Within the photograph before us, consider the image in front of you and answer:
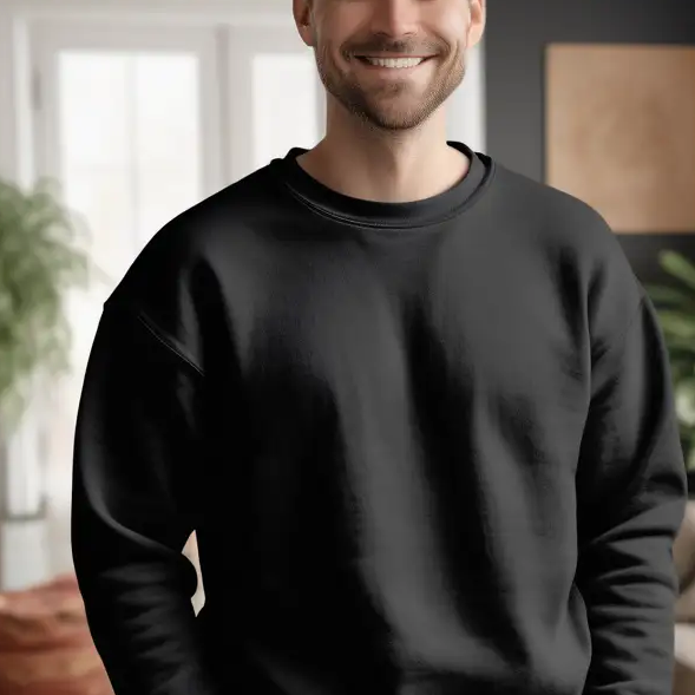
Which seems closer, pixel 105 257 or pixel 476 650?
pixel 476 650

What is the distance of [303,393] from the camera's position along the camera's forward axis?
48.8 inches

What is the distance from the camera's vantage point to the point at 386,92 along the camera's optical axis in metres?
1.27

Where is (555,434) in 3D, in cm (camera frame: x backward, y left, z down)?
(-129, -17, 7)

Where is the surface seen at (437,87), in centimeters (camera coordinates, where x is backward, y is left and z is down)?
(-128, -7, -21)

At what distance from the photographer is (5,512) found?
5.31 meters

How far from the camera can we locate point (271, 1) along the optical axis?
543 cm

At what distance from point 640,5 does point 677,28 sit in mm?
167

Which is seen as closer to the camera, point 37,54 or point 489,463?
point 489,463

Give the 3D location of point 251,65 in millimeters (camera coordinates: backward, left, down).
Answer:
(-5550, 340, -1006)

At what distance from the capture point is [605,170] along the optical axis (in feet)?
18.5

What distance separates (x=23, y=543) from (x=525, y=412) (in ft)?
13.6

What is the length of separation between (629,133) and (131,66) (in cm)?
181

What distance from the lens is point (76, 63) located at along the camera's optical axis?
545cm

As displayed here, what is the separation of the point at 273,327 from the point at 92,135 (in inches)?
171

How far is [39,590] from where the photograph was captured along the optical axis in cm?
513

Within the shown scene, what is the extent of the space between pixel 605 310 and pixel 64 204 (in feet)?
14.1

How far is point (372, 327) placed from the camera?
4.11 feet

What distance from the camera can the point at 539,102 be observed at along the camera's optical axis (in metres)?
5.62

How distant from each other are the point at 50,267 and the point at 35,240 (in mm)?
96
